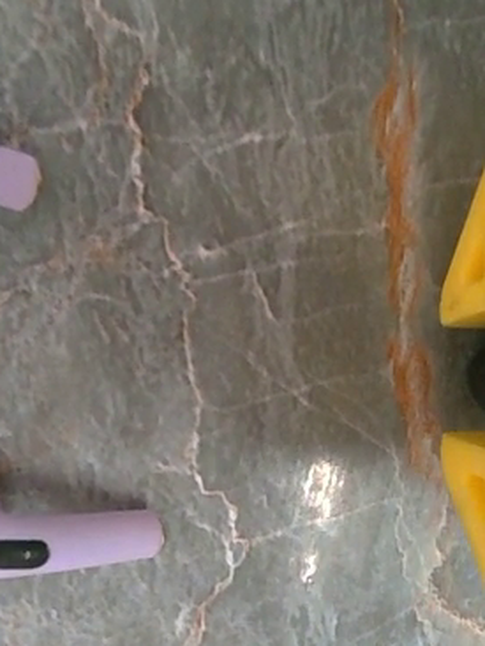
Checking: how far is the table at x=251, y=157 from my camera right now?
about 8.1 cm
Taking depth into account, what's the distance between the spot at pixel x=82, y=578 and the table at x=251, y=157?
about 5.5 cm
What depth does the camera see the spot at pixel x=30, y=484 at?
about 8.0 cm
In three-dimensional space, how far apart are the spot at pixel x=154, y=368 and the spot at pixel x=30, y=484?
about 2.0 cm
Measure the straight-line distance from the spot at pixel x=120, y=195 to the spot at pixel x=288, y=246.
about 2.1 cm
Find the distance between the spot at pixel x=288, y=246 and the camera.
about 8.5 cm
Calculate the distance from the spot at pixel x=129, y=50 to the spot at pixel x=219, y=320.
about 3.1 cm
